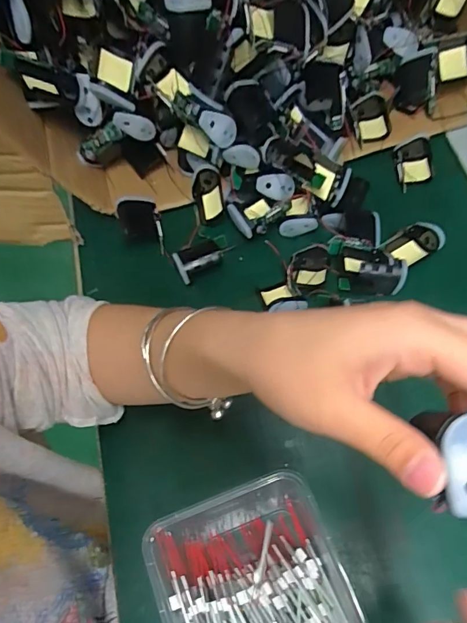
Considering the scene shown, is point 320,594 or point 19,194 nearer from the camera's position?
point 320,594

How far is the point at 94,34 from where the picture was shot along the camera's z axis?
0.466 metres

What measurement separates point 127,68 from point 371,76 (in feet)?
0.761

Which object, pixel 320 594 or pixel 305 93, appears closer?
pixel 320 594

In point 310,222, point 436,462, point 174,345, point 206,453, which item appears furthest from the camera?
point 310,222

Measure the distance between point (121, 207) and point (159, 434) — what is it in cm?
22.4

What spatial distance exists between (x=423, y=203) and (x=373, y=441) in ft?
1.197

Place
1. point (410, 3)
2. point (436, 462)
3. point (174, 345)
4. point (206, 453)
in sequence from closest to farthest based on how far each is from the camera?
1. point (436, 462)
2. point (174, 345)
3. point (206, 453)
4. point (410, 3)

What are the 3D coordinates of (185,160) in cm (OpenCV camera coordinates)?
(-3.7, -12.4, 47.8)

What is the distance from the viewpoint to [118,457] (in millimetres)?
344

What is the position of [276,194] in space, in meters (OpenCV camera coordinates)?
(0.048, -0.094, 0.446)

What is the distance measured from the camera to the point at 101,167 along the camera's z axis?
1.642 feet

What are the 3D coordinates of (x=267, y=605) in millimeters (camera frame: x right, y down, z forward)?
(21, 200, 238)

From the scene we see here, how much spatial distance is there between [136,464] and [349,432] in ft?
0.811

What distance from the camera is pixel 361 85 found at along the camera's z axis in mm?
499

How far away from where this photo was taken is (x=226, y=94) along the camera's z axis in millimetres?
434

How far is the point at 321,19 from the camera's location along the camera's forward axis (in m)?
0.437

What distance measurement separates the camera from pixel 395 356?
144 mm

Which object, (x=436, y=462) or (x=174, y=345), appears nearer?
(x=436, y=462)

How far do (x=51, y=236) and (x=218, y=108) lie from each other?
0.638 feet

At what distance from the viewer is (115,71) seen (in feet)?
1.528

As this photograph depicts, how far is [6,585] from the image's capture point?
210 mm

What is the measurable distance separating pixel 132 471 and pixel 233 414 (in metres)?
0.096
